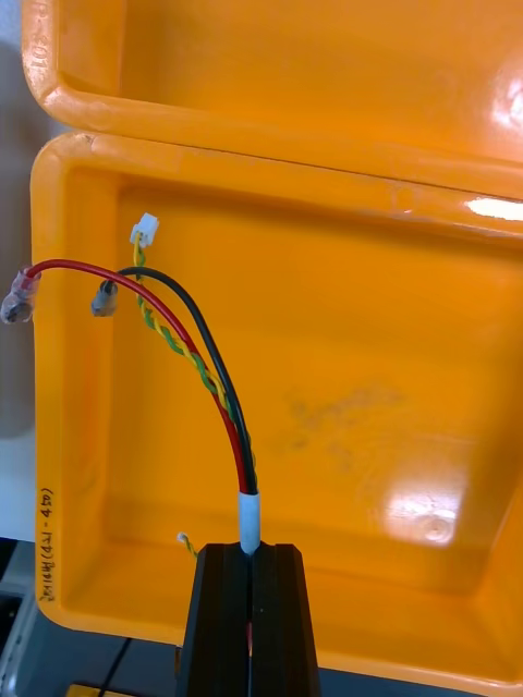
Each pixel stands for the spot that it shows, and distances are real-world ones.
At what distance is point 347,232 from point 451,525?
234mm

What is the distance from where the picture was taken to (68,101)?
18.5 cm

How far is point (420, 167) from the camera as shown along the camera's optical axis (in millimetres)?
188

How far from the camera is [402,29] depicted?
0.740 feet

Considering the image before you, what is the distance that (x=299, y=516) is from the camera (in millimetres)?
326

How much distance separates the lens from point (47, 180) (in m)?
0.196

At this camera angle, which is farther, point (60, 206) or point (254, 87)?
point (254, 87)

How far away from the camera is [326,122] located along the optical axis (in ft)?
0.791

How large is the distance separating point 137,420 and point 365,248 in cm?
19.3

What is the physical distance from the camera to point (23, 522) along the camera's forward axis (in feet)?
1.125

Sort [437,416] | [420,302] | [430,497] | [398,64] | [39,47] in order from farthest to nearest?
[430,497] > [437,416] > [420,302] > [398,64] > [39,47]

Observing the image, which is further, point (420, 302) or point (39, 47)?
point (420, 302)

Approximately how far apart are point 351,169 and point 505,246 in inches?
4.98

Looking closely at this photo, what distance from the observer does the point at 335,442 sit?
305 mm

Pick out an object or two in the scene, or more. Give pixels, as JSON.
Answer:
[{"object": "cable", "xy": [219, 365]}]

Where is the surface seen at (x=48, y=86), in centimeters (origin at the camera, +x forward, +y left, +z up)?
(18.4, 8.8, 11.3)

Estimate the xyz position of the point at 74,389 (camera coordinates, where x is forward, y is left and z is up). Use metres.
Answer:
(0.246, 0.102, -0.024)

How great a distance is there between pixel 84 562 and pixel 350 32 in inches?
14.66
